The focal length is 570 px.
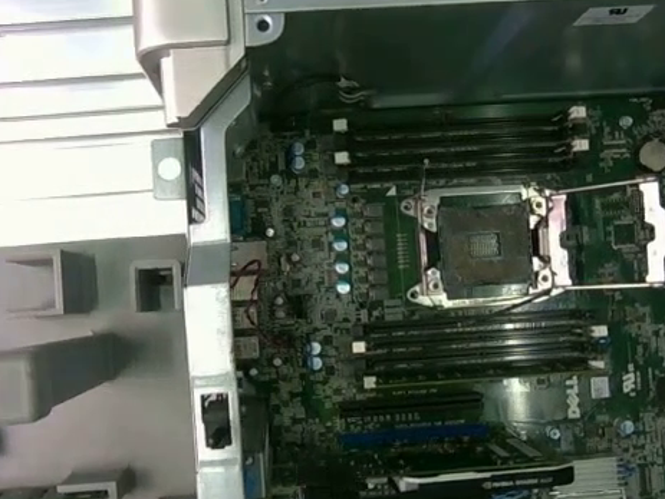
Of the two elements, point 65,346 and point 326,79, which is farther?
point 326,79

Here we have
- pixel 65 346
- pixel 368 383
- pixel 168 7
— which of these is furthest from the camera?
pixel 368 383

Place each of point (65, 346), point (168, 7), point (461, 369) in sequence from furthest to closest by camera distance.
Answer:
point (461, 369) → point (65, 346) → point (168, 7)

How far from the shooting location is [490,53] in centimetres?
29.4

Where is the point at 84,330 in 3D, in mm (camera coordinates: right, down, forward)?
(-160, 52, 353)

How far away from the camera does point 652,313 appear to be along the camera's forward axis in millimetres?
375

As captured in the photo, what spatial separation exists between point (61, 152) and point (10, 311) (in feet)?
0.359

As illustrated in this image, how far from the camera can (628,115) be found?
0.384 m

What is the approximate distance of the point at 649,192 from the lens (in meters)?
0.329

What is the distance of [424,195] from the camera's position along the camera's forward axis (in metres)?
0.365

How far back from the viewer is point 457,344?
0.360 meters

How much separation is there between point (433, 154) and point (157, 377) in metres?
0.227

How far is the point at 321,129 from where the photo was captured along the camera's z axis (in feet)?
1.194

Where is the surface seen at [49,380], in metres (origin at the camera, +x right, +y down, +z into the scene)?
(-0.121, 0.056, 0.233)

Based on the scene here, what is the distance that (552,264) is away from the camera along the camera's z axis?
362 millimetres

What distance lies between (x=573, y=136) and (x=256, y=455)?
0.273 metres

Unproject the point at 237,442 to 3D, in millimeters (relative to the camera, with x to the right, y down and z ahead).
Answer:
(-34, 69, 200)

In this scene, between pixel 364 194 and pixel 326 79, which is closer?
pixel 326 79

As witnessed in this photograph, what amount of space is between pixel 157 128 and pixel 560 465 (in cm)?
31.3

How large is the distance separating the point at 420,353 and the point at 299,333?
0.251 feet

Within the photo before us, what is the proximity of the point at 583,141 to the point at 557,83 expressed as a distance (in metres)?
0.039

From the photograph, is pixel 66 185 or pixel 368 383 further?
pixel 66 185

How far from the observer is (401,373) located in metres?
0.355
